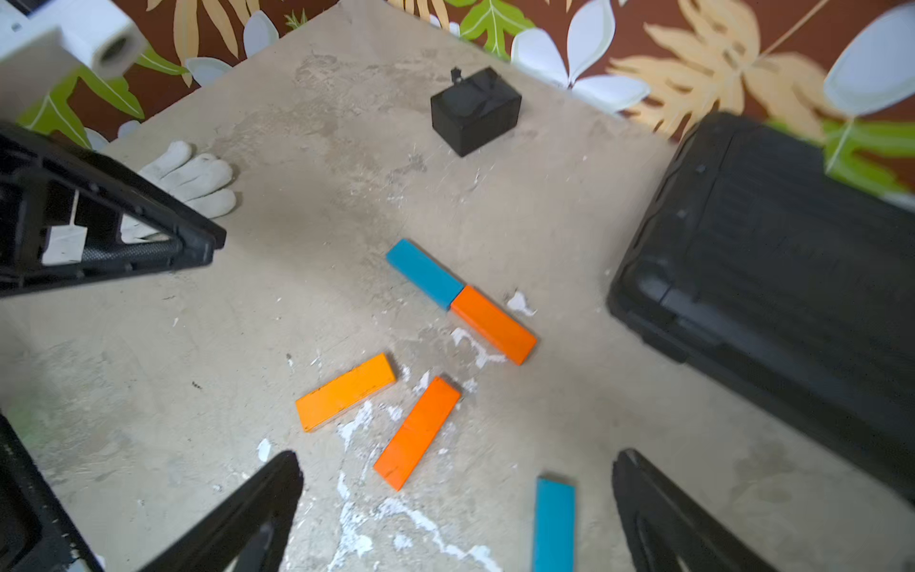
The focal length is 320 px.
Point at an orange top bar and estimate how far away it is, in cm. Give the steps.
Position in the image: (506, 334)
Endpoints: (458, 295), (529, 353)
Size in pixels = √((529 - 458)² + (353 - 295)²) = 92 px
Physical size ≈ 8.8 cm
Distance = focal length · physical size / size in pixels = 320 · 8.8 / 92 = 30.6 cm
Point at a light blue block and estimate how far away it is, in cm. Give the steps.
Position in the image: (408, 259)
Endpoints: (392, 248), (455, 297)
Size in pixels = √((455 - 392)² + (297 - 248)²) = 80 px
Physical size ≈ 8.9 cm
Distance = focal length · physical size / size in pixels = 320 · 8.9 / 80 = 35.6 cm
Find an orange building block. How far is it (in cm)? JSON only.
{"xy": [414, 437], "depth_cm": 27.9}
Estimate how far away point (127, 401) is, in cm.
30.1
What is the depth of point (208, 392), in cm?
30.6
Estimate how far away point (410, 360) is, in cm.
32.1
